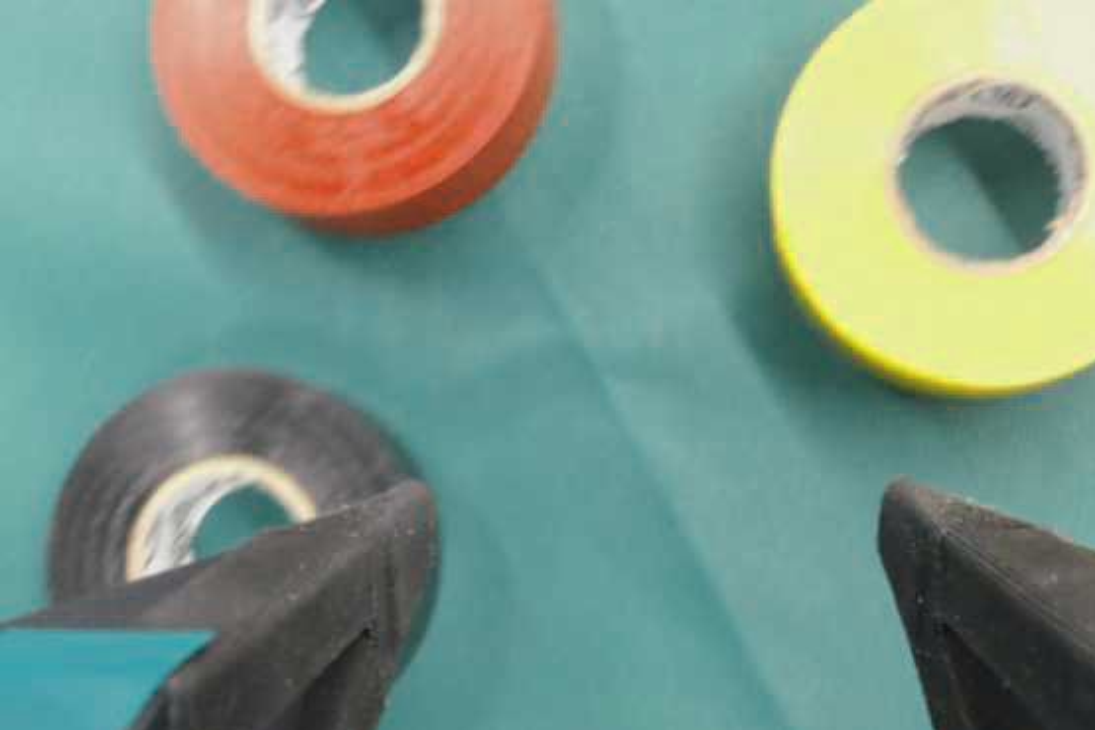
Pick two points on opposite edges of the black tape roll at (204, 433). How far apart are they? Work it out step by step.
True span ≈ 5.9 cm
Opposite edges: (58, 512), (354, 409)
Apparent span = √((354 - 58)² + (512 - 409)²) = 313 px
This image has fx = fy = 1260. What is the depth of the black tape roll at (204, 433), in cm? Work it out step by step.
Depth = focal length · true span / apparent span = 1260 · 5.9 / 313 = 23.8 cm
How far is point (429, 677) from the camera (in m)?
0.239
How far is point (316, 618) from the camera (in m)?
0.126
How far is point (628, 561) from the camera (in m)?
0.237
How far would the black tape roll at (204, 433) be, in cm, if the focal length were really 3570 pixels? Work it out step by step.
Depth = focal length · true span / apparent span = 3570 · 5.9 / 313 = 67.3 cm
